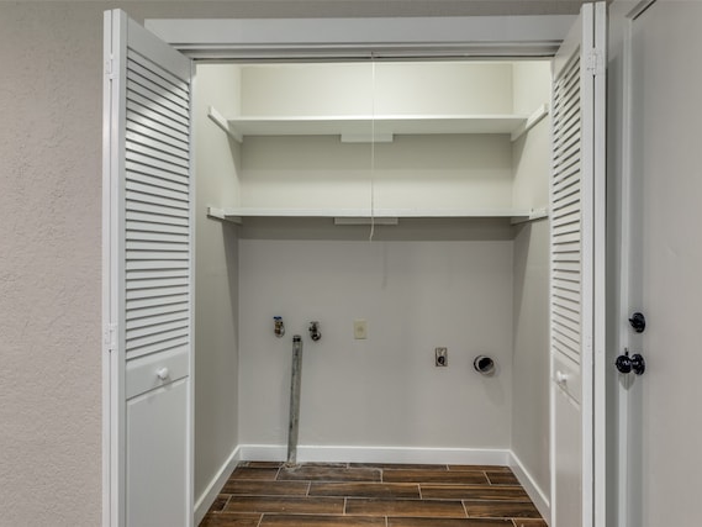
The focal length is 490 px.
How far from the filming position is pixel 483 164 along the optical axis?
2.90m

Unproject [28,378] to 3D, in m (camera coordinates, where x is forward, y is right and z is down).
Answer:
(1.87, -1.21, 0.43)

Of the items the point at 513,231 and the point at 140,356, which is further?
the point at 513,231

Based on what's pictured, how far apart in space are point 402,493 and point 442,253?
4.40 ft

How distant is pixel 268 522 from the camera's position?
230cm

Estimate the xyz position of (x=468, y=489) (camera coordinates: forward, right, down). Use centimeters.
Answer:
(261, 63, 121)

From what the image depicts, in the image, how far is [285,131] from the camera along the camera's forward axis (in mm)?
2876

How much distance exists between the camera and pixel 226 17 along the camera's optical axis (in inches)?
72.0

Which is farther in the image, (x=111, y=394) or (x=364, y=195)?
(x=364, y=195)

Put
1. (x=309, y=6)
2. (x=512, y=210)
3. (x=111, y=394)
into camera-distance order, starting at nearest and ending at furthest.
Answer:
(x=111, y=394) → (x=309, y=6) → (x=512, y=210)

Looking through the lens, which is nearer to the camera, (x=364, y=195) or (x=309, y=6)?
(x=309, y=6)

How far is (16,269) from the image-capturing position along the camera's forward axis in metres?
1.87

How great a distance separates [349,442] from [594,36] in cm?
247

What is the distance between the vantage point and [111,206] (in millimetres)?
1461

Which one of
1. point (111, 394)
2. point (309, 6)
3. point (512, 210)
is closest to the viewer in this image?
point (111, 394)

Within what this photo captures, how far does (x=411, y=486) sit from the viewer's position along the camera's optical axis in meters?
2.65

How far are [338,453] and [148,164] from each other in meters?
2.08

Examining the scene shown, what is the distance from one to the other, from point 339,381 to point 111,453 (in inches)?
65.1

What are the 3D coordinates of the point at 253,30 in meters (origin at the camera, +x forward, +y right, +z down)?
(1.80, -0.35, -0.85)

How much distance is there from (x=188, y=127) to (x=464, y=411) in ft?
7.19

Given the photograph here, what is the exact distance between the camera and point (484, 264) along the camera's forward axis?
2903 millimetres

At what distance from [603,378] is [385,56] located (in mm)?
1346

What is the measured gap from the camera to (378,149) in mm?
2948
